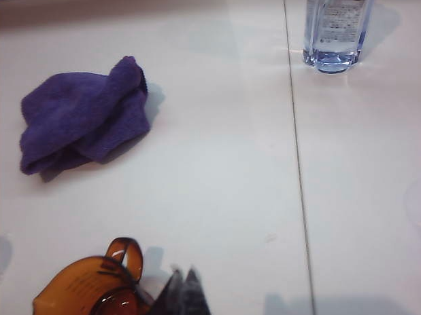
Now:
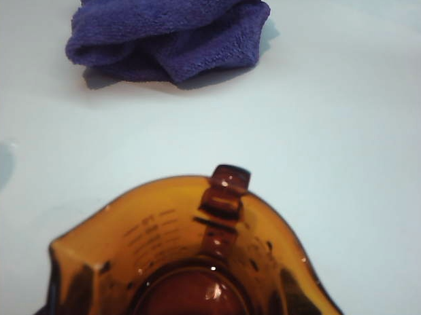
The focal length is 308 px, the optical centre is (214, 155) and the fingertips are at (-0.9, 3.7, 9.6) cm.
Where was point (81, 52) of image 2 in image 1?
[30, 167]
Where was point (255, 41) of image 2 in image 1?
[140, 119]
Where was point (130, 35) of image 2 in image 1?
[56, 147]
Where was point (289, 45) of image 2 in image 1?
[172, 104]
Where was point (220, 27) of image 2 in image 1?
[113, 119]
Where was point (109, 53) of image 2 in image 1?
[48, 160]
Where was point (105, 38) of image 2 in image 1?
[41, 154]
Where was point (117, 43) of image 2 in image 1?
[49, 154]
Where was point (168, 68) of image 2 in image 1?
[88, 156]
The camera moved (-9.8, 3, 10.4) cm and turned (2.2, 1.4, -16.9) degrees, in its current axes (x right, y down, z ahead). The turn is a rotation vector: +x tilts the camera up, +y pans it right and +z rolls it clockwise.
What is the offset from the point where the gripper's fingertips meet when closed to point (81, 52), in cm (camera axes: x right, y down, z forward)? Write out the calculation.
Same point in image 1: (30, 167)
Lens distortion: small
Corrected for the turn = (30, 167) rotated by (-2.2, -1.4, 16.9) degrees = (23, 123)
Disparity in y = 123 − 52 = 71 px
Pixels from centre = 123 − 155 = -32 px
Depth = (focal length × move down − pixels from centre × move ahead) / disparity = (308 × 3 − (-32) × 10.4) / 71 = (924 − (-332.8)) / 71 = 1256.8 / 71 = 17.7 cm
Right of the camera = (x − centre x) × depth / focal length = (81 − 214) × 17.7 / 308 = -7.6 cm
Down from the camera = (y − centre y) × depth / focal length = (52 − 155) × 17.7 / 308 = -5.9 cm
From the fingertips = (right, down, depth) − fingertips = (-7.6, -5.9, 17.7) − (-0.9, 3.7, 9.6) = (-6.7, -9.6, 8.1) cm
Would closing now pinch that exact spot? no
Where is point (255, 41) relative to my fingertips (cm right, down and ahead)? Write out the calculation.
Same point in image 1: (140, 119)
Lens distortion: small
Corrected for the turn = (140, 119) rotated by (-2.2, -1.4, 16.9) degrees = (144, 110)
Disparity in x = 144 − 255 = -111 px
Pixels from centre = 144 − 214 = -70 px
Depth = (focal length × move right − pixels from centre × move ahead) / disparity = (308 × (-9.8) − (-70) × 10.4) / (-111) = (-3018.4 − (-728)) / (-111) = -2290.4 / (-111) = 20.6 cm
Right of the camera = (x − centre x) × depth / focal length = (255 − 214) × 20.6 / 308 = 2.7 cm
Down from the camera = (y − centre y) × depth / focal length = (41 − 155) × 20.6 / 308 = -7.6 cm
From the fingertips = (right, down, depth) − fingertips = (2.7, -7.6, 20.6) − (-0.9, 3.7, 9.6) = (3.6, -11.3, 11.0) cm
Would closing now pinch that exact spot? no
